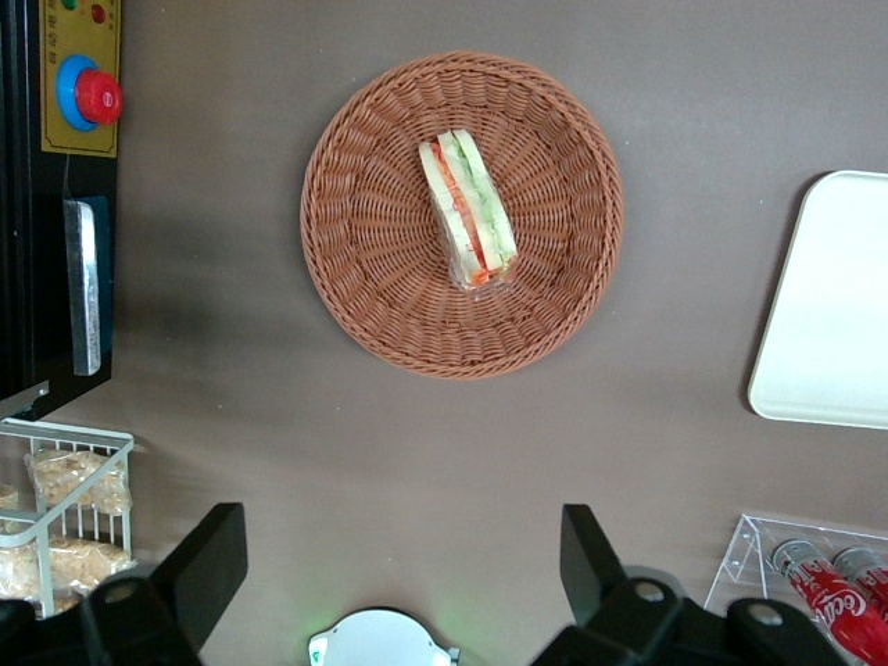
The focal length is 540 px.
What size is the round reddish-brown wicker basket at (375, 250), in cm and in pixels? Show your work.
True span ~ 29.2 cm
Edges: (462, 52), (462, 378)
Span in pixels = 378 - 52 = 326 px
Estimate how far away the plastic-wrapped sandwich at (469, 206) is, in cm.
48.6
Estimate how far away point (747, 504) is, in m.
0.641
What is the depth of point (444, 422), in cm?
61.4
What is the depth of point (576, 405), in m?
0.604
